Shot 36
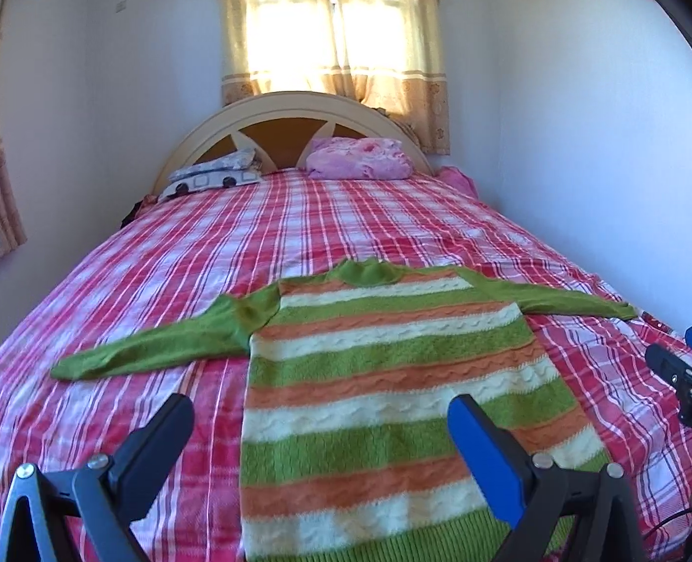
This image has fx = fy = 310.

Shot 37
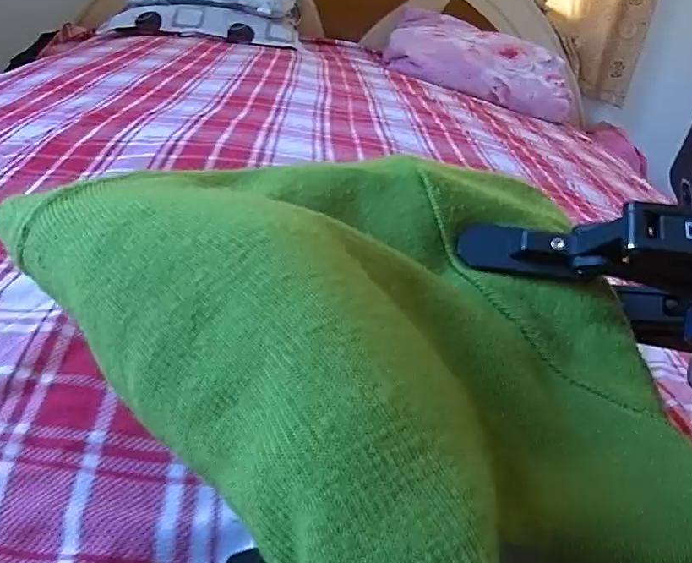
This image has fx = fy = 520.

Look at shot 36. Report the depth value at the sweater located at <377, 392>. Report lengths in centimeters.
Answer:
30.8
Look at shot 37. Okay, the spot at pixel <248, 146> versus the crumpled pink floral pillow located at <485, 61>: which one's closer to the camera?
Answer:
spot at pixel <248, 146>
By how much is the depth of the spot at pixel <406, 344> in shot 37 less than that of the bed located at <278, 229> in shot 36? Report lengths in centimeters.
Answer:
72.6
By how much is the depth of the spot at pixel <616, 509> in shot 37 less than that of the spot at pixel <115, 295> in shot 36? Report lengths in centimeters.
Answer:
42.0
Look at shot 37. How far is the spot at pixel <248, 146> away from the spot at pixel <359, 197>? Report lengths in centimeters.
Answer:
41.1
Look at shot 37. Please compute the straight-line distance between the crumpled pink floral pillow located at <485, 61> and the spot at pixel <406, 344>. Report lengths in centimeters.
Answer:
146.2
